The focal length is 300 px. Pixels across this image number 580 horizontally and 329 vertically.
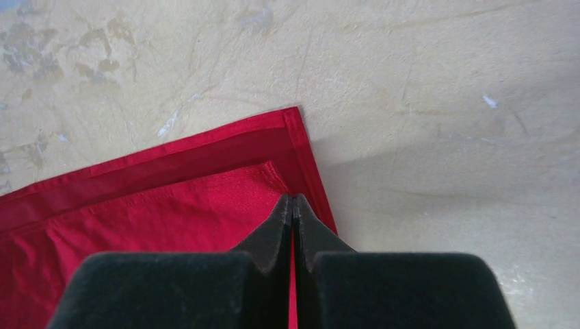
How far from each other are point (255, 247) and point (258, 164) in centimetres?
11.0

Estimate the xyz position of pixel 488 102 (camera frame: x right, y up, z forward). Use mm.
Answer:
(97, 34, 148)

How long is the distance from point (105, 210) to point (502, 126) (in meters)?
0.271

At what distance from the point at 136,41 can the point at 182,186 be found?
0.341ft

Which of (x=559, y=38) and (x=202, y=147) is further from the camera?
(x=202, y=147)

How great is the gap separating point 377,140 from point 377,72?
0.036 m

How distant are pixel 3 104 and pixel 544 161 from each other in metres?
0.385

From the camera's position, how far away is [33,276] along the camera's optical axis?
10.39 inches

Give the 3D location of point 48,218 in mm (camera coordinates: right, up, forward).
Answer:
(-210, -41, 249)

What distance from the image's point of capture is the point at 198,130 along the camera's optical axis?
0.197 m

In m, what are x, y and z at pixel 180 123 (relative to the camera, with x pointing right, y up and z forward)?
(-0.078, 0.031, 0.200)

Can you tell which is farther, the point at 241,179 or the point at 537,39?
the point at 241,179

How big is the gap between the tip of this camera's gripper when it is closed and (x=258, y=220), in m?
0.052

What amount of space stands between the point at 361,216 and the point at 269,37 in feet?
0.389

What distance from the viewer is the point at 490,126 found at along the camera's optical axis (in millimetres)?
149

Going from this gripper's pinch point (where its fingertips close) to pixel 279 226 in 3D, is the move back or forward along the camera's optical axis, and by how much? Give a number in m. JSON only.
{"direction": "back", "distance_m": 0.051}

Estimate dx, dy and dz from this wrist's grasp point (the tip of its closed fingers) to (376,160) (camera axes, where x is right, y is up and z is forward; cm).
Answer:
(4.7, 2.1, 1.7)

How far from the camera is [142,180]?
0.216 metres

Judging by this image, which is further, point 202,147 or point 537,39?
point 202,147

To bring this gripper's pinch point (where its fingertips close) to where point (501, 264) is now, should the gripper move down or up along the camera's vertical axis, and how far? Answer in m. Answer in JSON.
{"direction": "down", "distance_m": 0.035}

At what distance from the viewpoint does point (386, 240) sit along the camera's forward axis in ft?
0.561

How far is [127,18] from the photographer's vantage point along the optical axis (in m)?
0.202

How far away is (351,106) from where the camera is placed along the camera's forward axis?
6.59 inches

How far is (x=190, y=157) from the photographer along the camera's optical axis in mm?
201

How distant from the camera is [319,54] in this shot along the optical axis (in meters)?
0.169
